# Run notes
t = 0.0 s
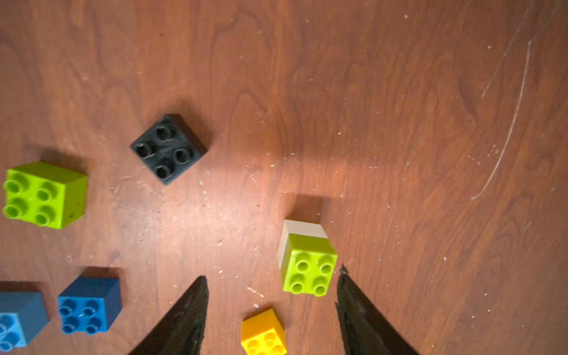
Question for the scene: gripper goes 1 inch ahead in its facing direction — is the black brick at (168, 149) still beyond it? Yep.
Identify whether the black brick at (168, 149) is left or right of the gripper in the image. Left.
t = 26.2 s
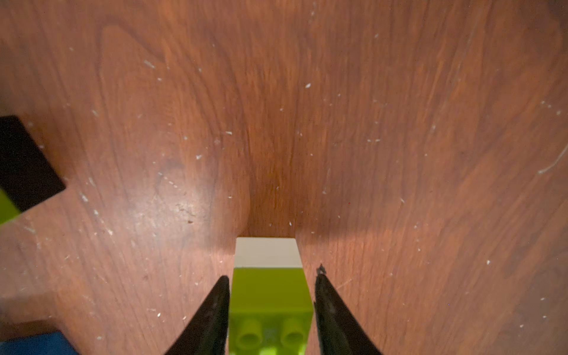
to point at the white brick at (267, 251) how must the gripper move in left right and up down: 0.3 inches left / 0.4 inches up.
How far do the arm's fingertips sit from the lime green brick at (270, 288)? 0.7 inches.
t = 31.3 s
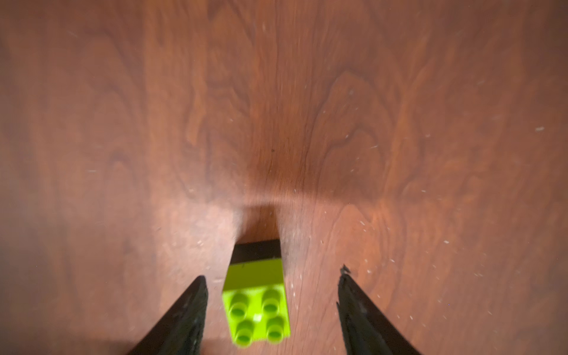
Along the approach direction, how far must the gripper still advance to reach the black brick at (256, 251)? 1.1 inches.
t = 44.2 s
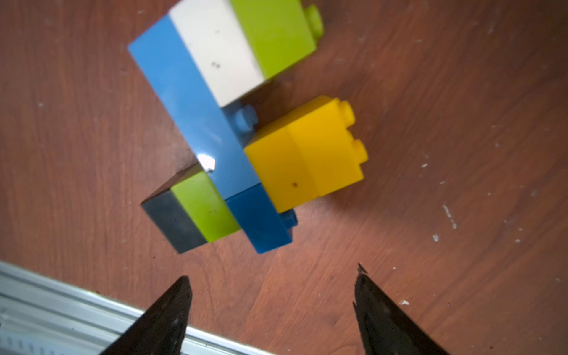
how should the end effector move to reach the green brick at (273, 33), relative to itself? 0.1 inches left / 3.8 inches up / 0.6 inches forward.
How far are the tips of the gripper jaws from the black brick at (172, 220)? 2.3 inches.
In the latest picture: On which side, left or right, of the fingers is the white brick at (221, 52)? Left.
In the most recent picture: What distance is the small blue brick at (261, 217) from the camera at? 3.4 inches.
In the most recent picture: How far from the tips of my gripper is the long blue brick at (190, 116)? 3.2 inches.
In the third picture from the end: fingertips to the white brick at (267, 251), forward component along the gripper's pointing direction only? 0.5 inches.
